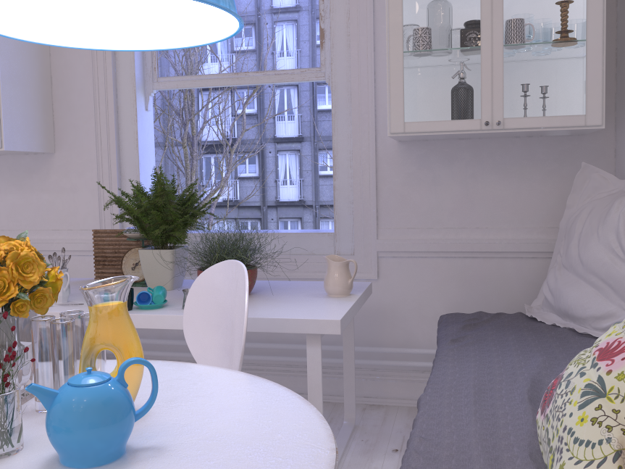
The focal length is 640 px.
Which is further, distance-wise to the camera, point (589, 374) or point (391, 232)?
point (391, 232)

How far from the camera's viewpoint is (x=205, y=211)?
109 inches

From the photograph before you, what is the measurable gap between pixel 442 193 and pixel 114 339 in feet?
6.66

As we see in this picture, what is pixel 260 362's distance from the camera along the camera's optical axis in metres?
3.23

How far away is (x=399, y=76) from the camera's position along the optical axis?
2560mm

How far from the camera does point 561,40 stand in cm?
241

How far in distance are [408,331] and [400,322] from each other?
6 cm

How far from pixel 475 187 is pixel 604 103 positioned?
0.68m

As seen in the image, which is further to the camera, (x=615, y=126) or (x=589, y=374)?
(x=615, y=126)

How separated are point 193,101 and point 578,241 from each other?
3.21 metres

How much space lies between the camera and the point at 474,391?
1.74 m

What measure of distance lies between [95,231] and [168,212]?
0.60 metres

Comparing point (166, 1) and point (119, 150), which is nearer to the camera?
point (166, 1)

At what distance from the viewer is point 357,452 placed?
99.4 inches

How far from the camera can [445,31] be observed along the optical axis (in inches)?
98.6

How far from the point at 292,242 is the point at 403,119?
91 centimetres

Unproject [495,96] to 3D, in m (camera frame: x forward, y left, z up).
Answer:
(2.48, -0.71, 0.54)

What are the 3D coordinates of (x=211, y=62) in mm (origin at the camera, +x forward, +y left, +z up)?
(3303, 523, 886)

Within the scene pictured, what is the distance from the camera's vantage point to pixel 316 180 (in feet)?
21.3

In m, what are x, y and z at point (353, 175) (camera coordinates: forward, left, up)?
(3.04, -0.20, 0.28)

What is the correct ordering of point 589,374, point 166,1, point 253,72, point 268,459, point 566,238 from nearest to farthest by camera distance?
1. point 268,459
2. point 589,374
3. point 166,1
4. point 566,238
5. point 253,72

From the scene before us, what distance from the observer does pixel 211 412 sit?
4.10 feet

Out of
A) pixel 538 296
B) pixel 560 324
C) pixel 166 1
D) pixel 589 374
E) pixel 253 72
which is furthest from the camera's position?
pixel 253 72
